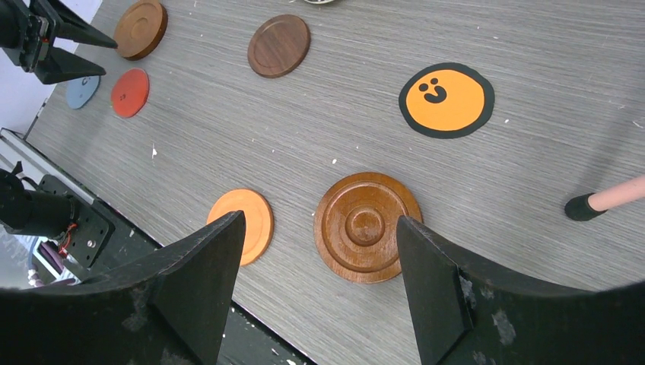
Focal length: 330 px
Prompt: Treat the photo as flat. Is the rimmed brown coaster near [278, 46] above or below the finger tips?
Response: above

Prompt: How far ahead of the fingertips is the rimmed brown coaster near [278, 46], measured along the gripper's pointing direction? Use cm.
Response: roughly 32.2cm

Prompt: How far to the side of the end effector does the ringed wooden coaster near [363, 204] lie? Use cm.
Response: 4.2cm to the right

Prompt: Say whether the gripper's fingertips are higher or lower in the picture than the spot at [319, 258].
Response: higher

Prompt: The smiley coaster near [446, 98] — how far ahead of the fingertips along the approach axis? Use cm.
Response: roughly 19.5cm

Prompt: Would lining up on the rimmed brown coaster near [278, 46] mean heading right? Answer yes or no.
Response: no

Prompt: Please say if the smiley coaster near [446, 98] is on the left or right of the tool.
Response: right

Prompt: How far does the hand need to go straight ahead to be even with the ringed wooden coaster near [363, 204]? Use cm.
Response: roughly 11.2cm

